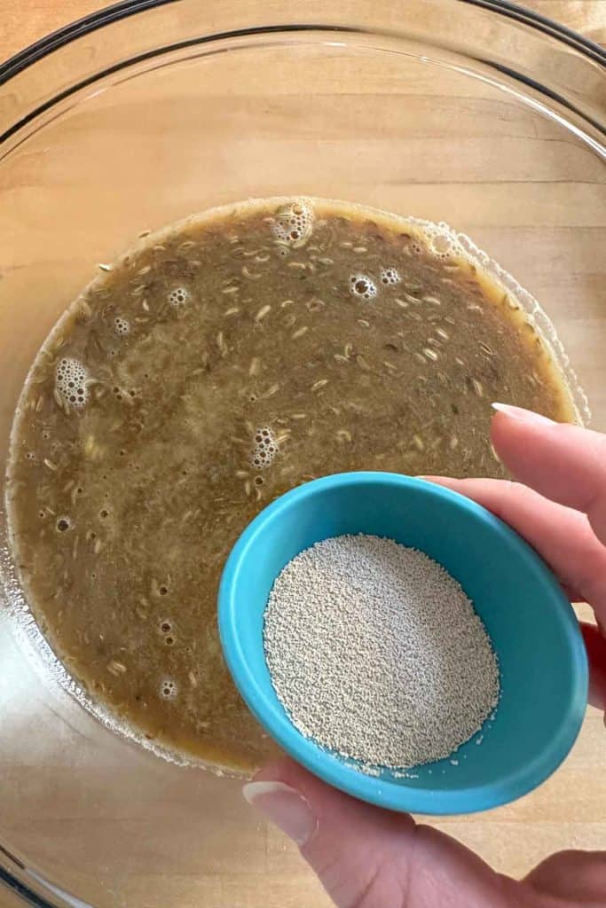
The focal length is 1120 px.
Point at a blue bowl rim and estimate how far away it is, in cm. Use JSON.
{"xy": [349, 771], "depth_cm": 20.0}
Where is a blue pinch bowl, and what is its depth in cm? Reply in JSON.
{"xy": [494, 598], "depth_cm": 22.5}
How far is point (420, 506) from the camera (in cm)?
22.6
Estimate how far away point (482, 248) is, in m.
0.30
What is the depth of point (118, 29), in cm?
27.2
